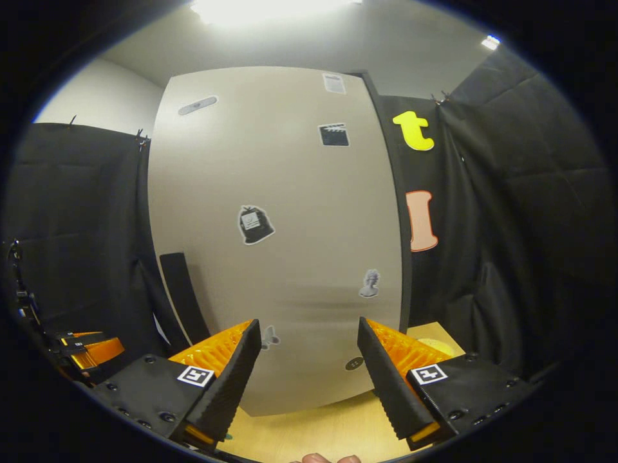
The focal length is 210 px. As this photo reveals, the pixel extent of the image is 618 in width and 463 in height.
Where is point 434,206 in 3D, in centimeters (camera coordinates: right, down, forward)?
(62.2, -14.6, 87.2)

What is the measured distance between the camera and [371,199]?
0.979 ft

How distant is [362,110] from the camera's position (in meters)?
0.289

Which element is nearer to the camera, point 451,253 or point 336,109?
point 336,109

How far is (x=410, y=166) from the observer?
34.28 inches

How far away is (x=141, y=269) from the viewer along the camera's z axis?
777mm

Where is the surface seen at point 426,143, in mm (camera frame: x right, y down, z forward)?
(623, -537, 867)

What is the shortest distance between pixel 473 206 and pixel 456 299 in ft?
1.843

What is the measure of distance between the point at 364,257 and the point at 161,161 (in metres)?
0.361

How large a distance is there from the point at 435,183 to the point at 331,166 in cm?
85.9

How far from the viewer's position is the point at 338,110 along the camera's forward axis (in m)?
0.283

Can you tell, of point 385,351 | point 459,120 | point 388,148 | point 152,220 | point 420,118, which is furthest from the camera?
point 420,118

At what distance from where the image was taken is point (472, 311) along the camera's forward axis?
0.750 meters

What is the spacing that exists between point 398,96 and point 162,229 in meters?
1.333

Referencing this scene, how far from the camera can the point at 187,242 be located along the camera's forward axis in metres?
0.256

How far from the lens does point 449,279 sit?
2.859 feet

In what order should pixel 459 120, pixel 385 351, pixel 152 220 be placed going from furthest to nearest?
pixel 459 120 > pixel 152 220 > pixel 385 351

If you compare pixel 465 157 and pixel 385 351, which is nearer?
pixel 385 351

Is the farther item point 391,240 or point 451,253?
point 451,253

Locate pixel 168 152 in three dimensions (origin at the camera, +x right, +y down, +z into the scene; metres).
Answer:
(-0.217, -0.141, 0.242)

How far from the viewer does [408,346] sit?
0.304ft

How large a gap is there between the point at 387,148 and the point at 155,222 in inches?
15.31

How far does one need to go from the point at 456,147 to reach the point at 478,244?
0.597m
